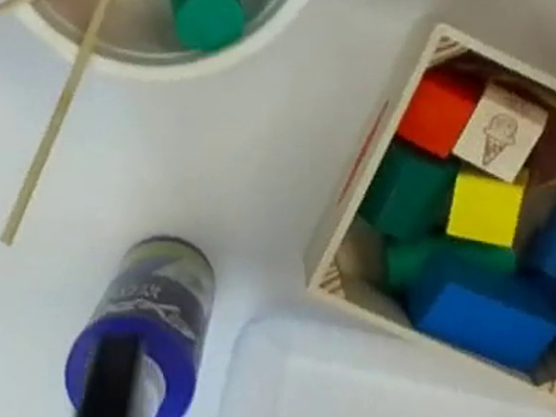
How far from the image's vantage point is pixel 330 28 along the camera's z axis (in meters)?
0.497

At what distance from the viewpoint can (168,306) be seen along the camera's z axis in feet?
1.377

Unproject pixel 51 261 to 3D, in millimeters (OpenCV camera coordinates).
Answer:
(-116, 27, 520)

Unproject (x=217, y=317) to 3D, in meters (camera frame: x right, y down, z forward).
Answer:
(-0.031, 0.056, 0.527)

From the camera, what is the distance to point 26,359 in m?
0.531

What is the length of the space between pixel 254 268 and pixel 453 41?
0.153m

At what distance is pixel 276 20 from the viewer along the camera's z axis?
43.7 centimetres

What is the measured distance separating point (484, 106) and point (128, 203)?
0.585 ft

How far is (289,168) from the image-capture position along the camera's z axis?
0.512m

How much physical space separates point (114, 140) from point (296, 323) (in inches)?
5.11

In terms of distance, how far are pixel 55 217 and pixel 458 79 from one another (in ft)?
0.680

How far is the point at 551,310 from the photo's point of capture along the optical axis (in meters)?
0.497

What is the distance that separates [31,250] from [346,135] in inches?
6.64

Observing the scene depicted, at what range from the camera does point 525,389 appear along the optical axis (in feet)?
1.601

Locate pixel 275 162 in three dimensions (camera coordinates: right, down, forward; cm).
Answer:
(-0.2, -2.2, 51.1)

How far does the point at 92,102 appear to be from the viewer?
504 mm

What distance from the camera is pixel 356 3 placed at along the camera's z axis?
49.5 centimetres

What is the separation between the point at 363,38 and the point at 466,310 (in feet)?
0.450
